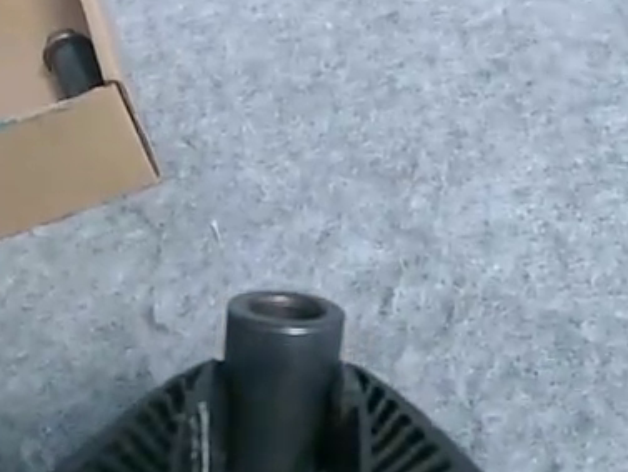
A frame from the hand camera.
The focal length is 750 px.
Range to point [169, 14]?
Approx. 0.32m.

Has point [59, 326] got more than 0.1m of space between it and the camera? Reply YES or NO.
YES.

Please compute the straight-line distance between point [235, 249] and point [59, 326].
Approx. 0.06m.

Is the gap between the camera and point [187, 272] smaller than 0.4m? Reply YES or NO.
YES.

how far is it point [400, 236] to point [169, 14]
Approx. 0.15m.

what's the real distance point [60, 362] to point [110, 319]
Approx. 0.02m.

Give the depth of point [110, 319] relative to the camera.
Approx. 0.24m.

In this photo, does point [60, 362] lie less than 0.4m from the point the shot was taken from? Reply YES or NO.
YES.

